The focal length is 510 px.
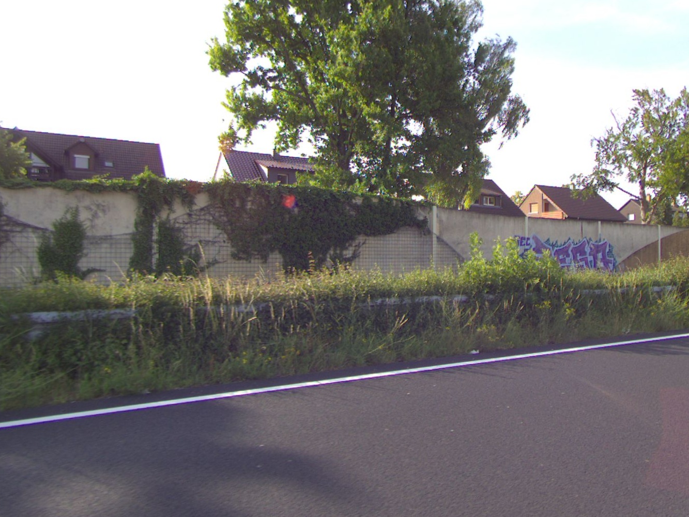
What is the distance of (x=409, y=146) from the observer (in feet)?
78.2

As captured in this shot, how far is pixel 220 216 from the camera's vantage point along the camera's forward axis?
1884cm

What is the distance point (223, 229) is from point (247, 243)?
3.33 ft

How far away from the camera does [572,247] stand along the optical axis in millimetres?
28011

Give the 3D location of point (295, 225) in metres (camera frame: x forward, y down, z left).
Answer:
(20.06, -1.25, 1.90)

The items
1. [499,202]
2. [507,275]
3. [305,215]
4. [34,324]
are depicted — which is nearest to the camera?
[34,324]

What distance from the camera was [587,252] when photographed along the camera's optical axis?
28659mm

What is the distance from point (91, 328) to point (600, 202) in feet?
227

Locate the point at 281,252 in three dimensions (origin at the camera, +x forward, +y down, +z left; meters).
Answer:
(19.94, -0.26, 2.43)

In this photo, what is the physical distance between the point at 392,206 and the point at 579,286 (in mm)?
12923

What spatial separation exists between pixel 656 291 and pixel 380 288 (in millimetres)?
7185

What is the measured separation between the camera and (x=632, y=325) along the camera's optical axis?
949cm

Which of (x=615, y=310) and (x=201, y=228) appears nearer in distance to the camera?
(x=615, y=310)

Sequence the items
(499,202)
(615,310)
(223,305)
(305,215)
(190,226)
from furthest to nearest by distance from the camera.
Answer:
(499,202), (305,215), (190,226), (615,310), (223,305)

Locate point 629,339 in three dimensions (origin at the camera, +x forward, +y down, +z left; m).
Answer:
(8.03, 1.26, -4.60)

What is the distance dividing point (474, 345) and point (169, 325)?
419cm

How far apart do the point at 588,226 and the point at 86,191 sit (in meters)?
25.3

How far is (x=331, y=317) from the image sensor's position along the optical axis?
7225mm

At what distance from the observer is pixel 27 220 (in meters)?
16.1

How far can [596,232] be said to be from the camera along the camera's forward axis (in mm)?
28976

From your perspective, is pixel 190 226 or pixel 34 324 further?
pixel 190 226

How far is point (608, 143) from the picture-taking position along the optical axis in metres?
42.4

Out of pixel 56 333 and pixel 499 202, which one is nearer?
pixel 56 333
